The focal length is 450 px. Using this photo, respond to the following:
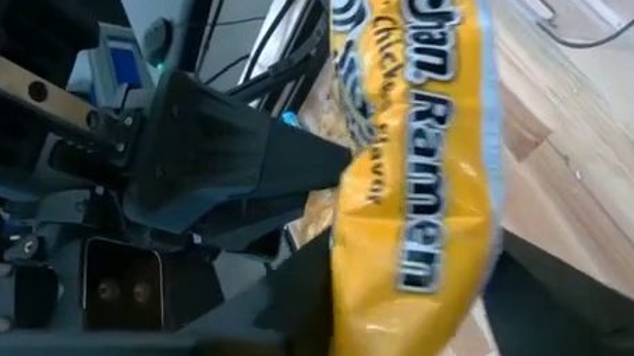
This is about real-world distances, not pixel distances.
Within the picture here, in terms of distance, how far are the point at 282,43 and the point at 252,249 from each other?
19.32 inches

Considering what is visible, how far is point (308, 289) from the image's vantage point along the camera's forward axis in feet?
0.24

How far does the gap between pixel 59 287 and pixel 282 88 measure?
51.1cm

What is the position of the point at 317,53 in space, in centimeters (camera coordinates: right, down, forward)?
(0.2, -16.4, 59.0)

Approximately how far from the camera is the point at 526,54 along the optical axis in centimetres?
36.2

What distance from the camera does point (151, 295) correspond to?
0.682 feet

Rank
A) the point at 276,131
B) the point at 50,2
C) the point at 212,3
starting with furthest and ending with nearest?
the point at 212,3 → the point at 276,131 → the point at 50,2

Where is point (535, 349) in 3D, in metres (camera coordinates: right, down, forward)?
(0.036, 0.029, 0.071)

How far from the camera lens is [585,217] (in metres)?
0.33

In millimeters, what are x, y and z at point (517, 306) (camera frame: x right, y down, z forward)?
(36, 23, 77)

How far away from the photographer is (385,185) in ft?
0.26

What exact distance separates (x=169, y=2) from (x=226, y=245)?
0.91 meters

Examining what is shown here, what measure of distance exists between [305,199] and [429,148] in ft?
0.39

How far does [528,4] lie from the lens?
0.36 m

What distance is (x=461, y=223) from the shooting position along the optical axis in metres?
0.07

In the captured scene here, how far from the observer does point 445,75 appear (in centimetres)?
7.7

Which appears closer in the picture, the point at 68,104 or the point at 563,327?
the point at 563,327

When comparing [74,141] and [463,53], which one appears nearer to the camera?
[463,53]

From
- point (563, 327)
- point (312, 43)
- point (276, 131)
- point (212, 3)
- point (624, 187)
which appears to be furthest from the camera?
point (212, 3)

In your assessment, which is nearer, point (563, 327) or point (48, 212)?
point (563, 327)

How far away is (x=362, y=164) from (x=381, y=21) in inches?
1.09

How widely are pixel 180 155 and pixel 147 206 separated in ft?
0.08

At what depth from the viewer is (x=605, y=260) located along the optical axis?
31.4 centimetres
